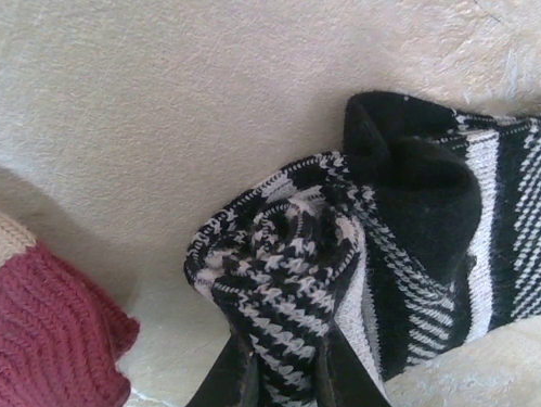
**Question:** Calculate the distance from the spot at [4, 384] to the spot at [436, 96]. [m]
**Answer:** 0.126 meters

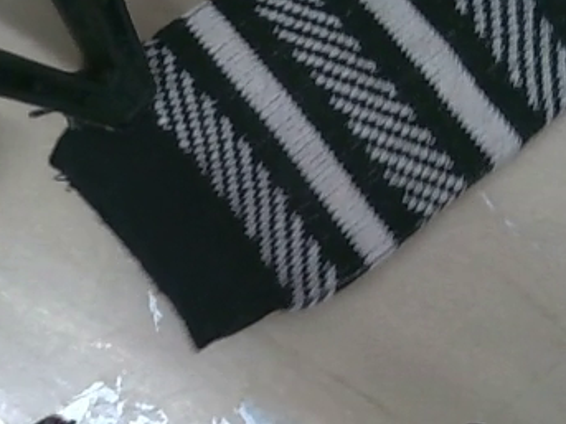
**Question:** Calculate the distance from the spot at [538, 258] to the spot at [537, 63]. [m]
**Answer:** 0.052 meters

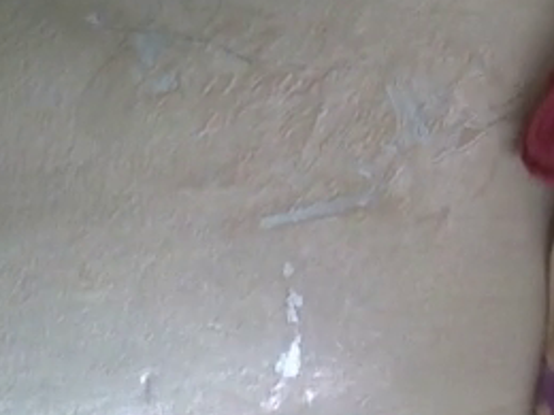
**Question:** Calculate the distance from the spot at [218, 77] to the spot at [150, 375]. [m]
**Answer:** 0.058 meters

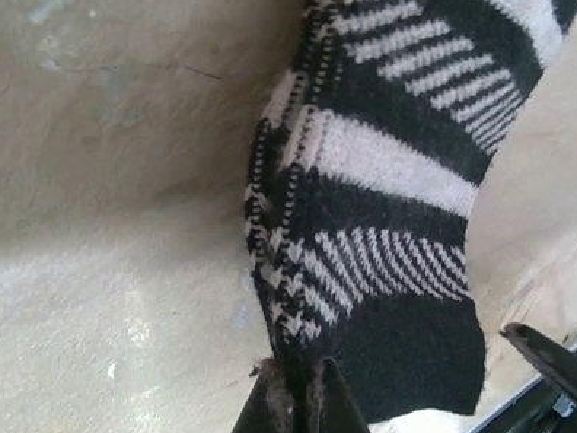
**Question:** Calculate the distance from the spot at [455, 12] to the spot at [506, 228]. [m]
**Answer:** 0.120 meters

